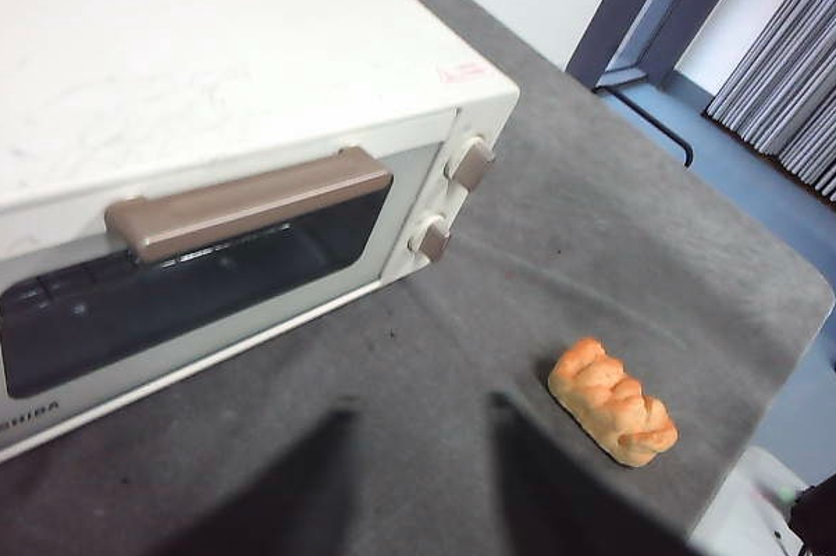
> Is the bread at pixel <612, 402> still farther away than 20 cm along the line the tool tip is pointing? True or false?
True.
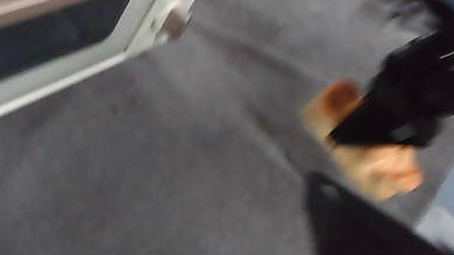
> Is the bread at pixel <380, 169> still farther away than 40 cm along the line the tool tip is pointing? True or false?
False.
